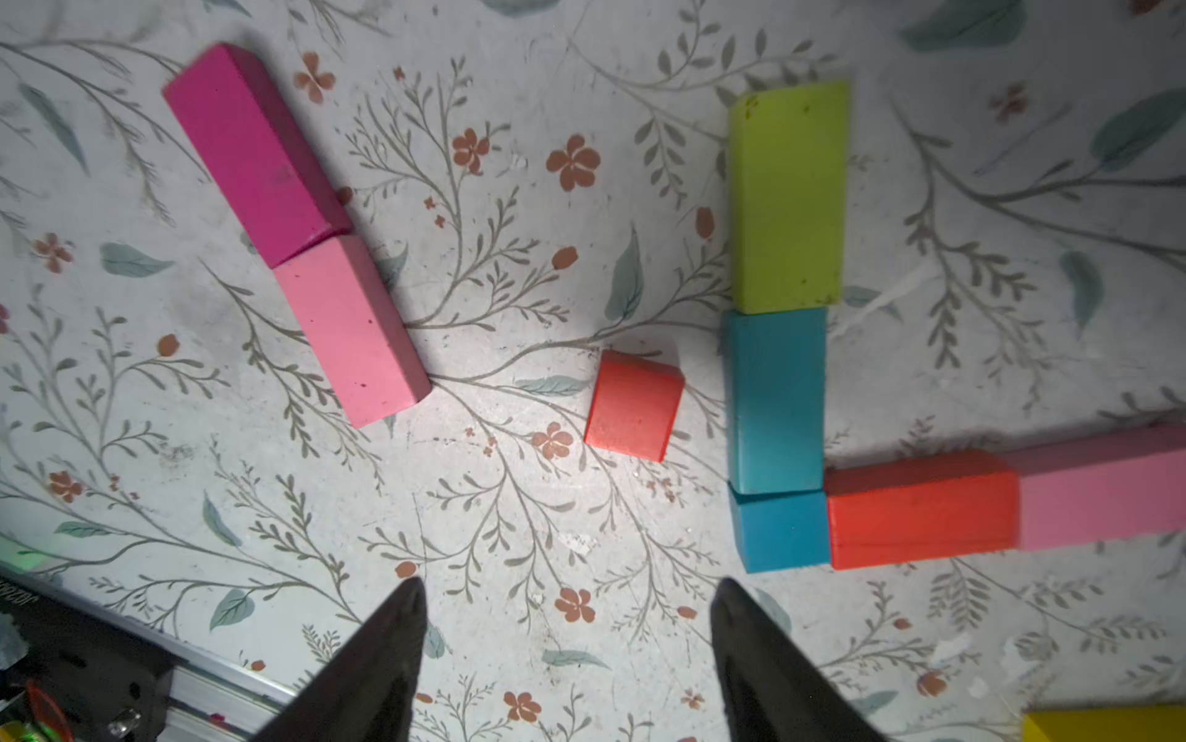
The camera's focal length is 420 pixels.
Relative to the camera, the pink block at 348,315 sits at a depth of 14 cm.
Relative to the camera, the red block at 640,388 sits at a depth of 14 cm.
Relative to the camera, the teal block at 776,346 sits at a depth of 13 cm.
The width across the teal block at 776,346 works out to 3 cm.
Measured across, the pink block at 348,315 comes to 3 cm.
